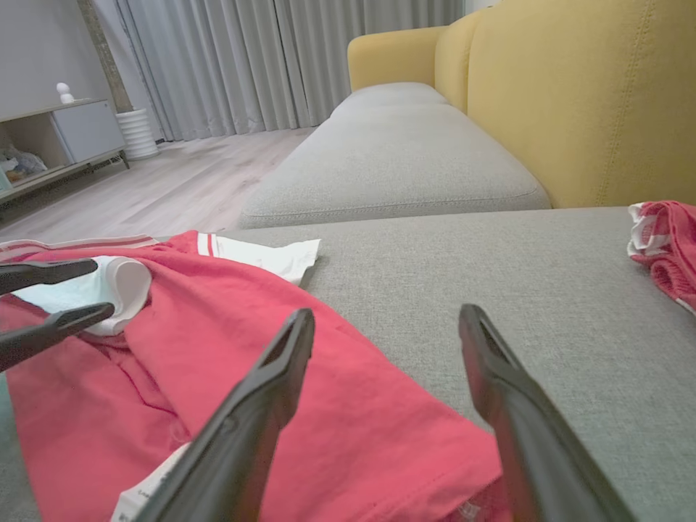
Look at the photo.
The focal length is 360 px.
The z-distance from the camera to point (599,399) is 167 mm.
The estimated distance from point (301,172) to point (171,282) is 496 mm.
Seen from the camera, point (197,464) lies at a depth of 62 mm.
Of point (301,172) and point (111,127), the more distant from the viewpoint is point (111,127).
Looking at point (171,282) and point (84,89), the one further back is point (84,89).
Relative to the camera, point (486,76) sits at a depth of 1087 mm.
